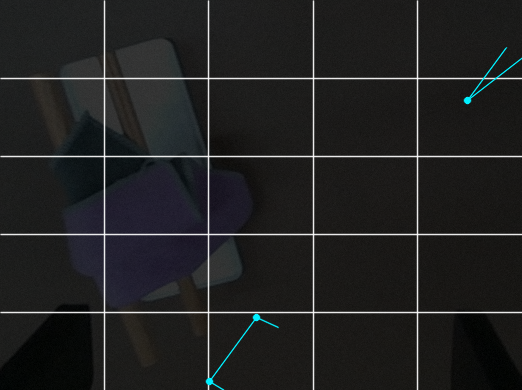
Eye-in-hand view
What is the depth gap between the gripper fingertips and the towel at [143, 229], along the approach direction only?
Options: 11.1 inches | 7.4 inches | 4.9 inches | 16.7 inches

11.1 inches

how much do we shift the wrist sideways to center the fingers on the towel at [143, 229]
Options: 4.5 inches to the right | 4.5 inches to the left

4.5 inches to the left

